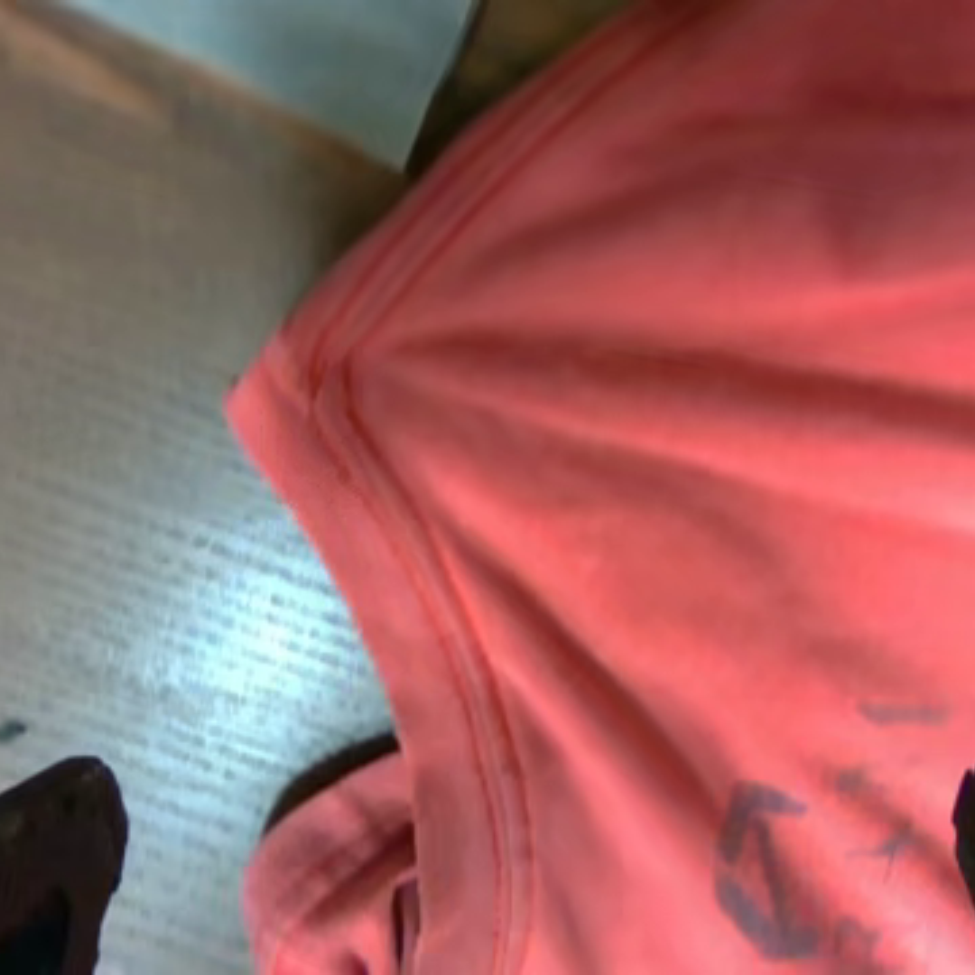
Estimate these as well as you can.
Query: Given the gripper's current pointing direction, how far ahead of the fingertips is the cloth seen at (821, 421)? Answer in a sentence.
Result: Along where the gripper points, the separation between its tips and the cloth seen at (821, 421) is 0.096 m.
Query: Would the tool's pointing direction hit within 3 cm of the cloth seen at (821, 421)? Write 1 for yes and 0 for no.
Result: 0
